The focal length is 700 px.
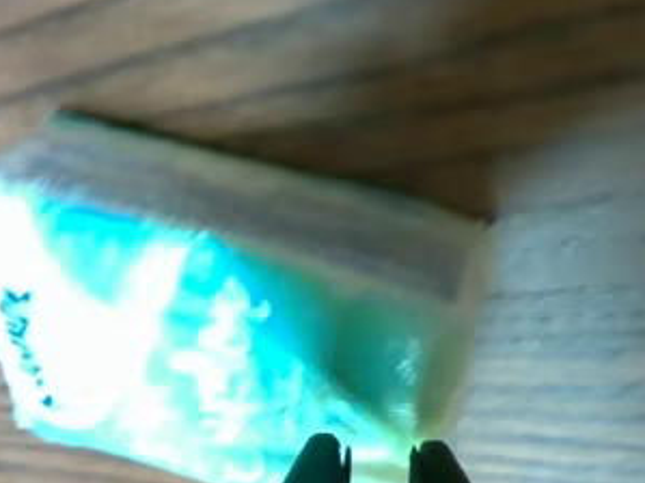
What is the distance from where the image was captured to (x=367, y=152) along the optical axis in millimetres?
107

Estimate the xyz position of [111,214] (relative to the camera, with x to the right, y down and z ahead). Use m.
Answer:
(-0.028, -0.004, 0.096)

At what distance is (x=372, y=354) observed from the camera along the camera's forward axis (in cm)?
9.4

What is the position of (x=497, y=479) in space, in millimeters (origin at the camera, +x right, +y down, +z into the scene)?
(36, 49, 142)

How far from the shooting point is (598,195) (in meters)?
0.099

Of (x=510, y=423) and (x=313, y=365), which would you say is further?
(x=510, y=423)

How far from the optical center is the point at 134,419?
110 millimetres

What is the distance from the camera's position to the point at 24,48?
0.378 feet

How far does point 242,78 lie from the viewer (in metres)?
0.106

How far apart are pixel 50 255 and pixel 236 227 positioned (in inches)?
1.01

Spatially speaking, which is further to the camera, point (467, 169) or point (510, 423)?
point (510, 423)

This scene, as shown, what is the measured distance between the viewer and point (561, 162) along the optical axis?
0.098 meters

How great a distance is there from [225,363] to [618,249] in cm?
6.0

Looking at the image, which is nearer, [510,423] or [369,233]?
[369,233]

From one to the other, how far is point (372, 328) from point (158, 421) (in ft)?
0.125

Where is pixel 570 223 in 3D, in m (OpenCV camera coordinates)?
(0.038, -0.003, 0.103)

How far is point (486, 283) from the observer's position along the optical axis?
0.110 m

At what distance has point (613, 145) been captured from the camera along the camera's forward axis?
9.4 cm

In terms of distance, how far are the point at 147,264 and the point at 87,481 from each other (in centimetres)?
11.6

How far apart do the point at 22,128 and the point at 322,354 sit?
69mm
